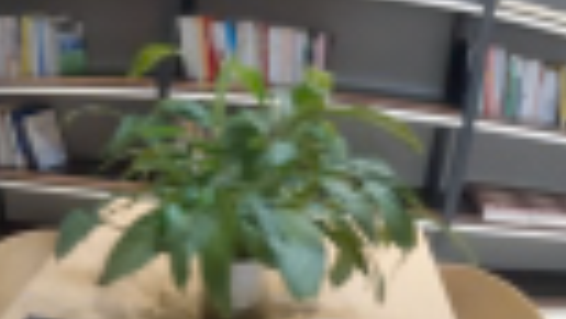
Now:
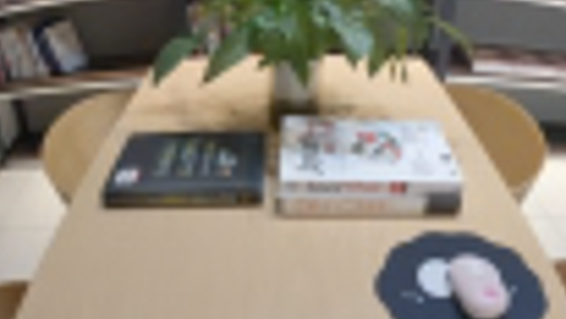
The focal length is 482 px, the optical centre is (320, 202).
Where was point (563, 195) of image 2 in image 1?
out of view
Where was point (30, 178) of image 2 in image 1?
out of view
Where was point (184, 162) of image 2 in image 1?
out of view
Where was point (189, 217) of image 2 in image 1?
out of view
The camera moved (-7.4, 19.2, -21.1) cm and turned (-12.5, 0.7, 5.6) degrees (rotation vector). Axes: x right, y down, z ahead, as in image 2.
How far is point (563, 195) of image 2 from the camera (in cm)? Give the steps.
Same point in image 1: out of view, so can't triangulate
Depth ≈ 211.1 cm
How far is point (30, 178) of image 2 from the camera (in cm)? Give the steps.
Same point in image 1: out of view, so can't triangulate
Depth ≈ 218.6 cm
